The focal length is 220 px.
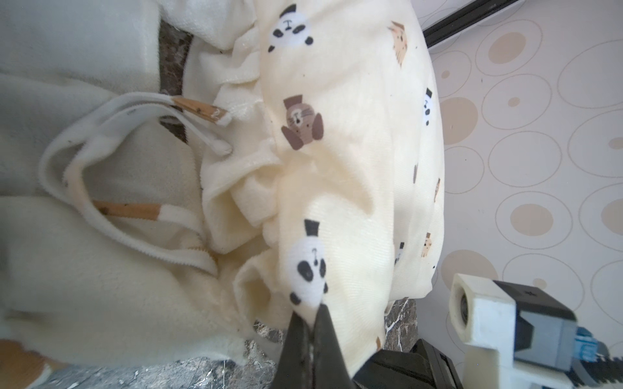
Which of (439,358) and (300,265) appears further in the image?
(439,358)

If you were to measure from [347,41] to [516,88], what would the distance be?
20.53 inches

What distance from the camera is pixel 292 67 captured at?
0.130 metres

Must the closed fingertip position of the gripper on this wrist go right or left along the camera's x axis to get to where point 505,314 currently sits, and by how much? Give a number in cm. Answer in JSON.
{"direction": "right", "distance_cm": 10.3}

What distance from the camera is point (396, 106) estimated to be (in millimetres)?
174

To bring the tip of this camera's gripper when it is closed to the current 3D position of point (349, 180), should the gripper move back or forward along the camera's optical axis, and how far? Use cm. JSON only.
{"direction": "forward", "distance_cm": 2.4}

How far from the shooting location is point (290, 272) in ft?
0.283

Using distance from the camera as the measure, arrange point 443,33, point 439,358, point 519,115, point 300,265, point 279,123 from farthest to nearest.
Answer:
1. point 443,33
2. point 519,115
3. point 439,358
4. point 279,123
5. point 300,265

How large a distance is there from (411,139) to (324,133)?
0.109 metres

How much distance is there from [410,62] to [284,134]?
145mm

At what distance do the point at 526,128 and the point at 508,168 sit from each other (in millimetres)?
79

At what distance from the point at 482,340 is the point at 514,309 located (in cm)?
2.3

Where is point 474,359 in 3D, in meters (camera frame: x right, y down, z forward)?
(0.105, 0.099, 0.138)

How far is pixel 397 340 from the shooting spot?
40.3 centimetres

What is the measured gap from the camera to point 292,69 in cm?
12.9

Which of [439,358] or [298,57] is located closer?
[298,57]

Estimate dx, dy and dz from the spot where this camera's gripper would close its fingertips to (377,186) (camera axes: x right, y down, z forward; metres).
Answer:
(0.040, -0.054, 0.032)

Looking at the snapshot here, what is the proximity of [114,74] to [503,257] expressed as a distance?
0.638 m

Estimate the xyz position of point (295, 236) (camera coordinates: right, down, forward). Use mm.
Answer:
(-6, 17, 90)

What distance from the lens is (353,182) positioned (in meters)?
0.119

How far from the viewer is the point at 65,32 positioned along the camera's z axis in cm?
11.9

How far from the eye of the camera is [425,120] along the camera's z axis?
0.217m

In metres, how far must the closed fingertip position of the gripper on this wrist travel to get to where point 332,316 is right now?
0.010

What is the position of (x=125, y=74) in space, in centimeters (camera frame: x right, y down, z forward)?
(-11.7, -7.1, 13.9)

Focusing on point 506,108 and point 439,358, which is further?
point 506,108

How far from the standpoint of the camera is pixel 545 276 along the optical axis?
0.407m

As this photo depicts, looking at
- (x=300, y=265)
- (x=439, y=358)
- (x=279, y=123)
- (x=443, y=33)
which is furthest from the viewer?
(x=443, y=33)
